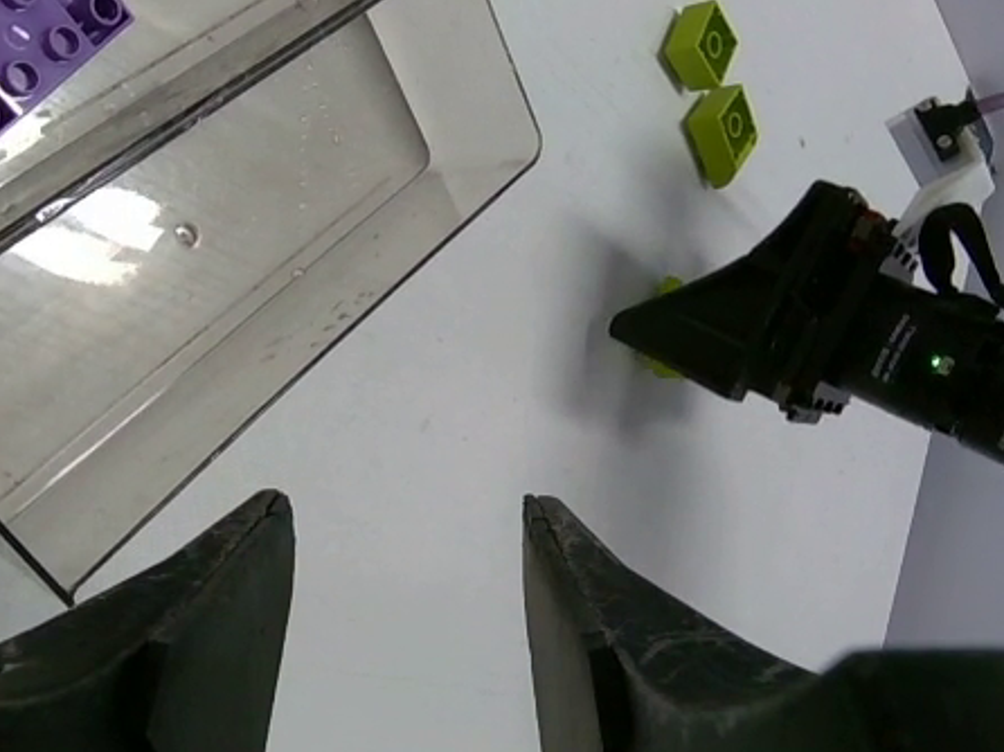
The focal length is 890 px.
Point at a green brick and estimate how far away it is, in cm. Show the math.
Pixel: (703, 43)
Edge pixels: (679, 12), (721, 84)
Size in the image = √((721 - 679)² + (84 - 12)²) = 83 px
Actual size ≈ 4.4 cm
Depth = focal length × actual size / size in the image = 890 × 4.4 / 83 = 47.2 cm
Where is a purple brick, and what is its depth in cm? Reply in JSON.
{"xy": [28, 23], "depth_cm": 23.6}
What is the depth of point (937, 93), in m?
0.75
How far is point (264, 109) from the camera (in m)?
0.31
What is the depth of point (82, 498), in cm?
27.5
